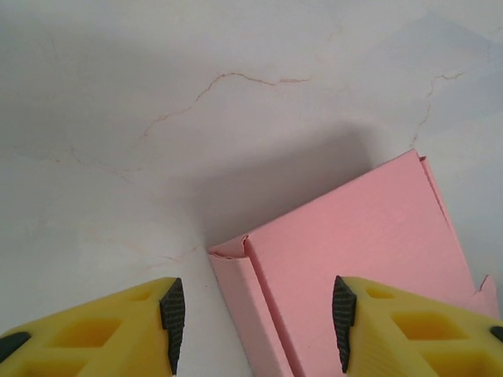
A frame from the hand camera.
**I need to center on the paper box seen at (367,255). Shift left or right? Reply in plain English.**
To line up with the paper box seen at (367,255), the gripper must shift right.

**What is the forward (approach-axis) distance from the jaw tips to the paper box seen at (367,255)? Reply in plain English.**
Looking down the gripper's axis, the fingertips are behind the paper box seen at (367,255) by 7.7 centimetres.

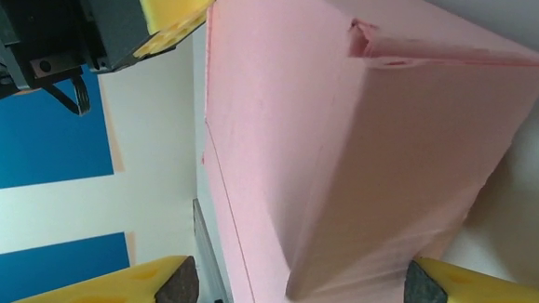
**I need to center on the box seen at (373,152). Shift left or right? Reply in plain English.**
To line up with the box seen at (373,152), the gripper must shift right.

